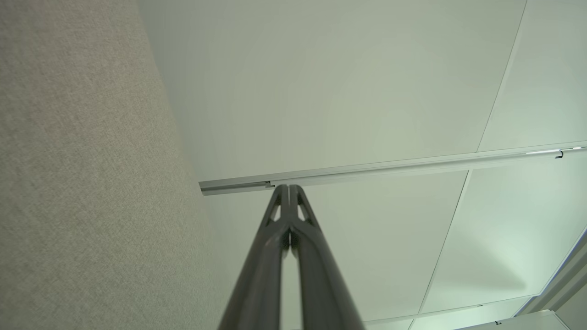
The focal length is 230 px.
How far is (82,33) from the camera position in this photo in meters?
0.191

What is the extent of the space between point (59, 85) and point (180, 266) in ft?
0.843

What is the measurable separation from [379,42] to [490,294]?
4.425 feet

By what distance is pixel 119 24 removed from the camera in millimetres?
248

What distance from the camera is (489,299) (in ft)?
3.585

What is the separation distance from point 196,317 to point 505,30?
92.3 cm

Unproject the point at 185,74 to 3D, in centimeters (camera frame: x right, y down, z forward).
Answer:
(-26.9, -21.4, 57.1)

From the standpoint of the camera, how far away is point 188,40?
1.759ft

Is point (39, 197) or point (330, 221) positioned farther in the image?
point (330, 221)

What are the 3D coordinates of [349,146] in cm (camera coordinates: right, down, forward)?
(17.4, -3.5, 67.9)

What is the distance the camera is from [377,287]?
1001 millimetres

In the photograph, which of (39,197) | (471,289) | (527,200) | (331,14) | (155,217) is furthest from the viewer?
(471,289)

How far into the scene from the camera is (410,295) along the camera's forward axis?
3.444 feet

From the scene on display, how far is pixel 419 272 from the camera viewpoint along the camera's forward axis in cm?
97.3

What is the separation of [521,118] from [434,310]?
1.019 m

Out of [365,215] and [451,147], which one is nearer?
[451,147]

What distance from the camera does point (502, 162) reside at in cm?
71.1

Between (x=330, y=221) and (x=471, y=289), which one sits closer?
(x=330, y=221)

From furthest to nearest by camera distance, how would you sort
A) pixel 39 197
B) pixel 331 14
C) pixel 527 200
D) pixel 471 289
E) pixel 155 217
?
pixel 471 289
pixel 527 200
pixel 331 14
pixel 155 217
pixel 39 197

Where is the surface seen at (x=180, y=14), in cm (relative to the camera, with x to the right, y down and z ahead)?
(-25.5, -33.2, 51.0)

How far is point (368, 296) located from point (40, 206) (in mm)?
1198

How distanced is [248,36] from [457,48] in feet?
1.731

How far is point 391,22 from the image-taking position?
1.752ft
